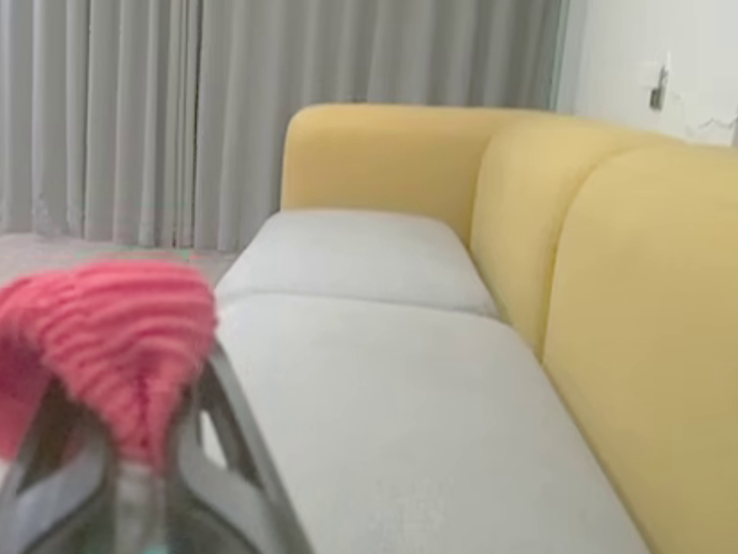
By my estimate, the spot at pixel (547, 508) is 0.92 m from the camera.
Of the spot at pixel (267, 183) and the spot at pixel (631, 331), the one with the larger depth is the spot at pixel (267, 183).
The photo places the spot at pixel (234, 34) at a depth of 3.74 m.
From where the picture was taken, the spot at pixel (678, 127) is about 2.21 m away.
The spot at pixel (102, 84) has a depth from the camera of 3.79 m.
